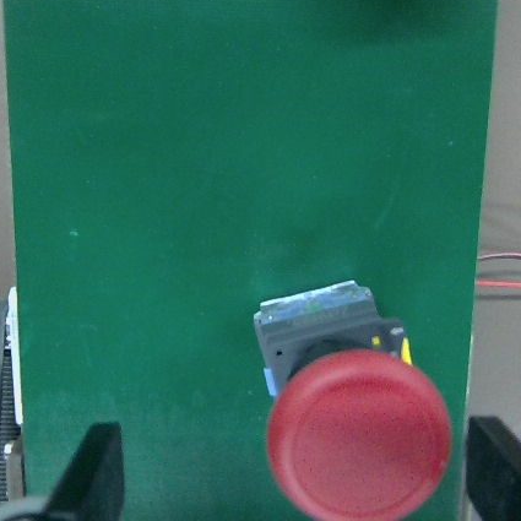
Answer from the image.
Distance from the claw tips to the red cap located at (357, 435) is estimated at three centimetres.
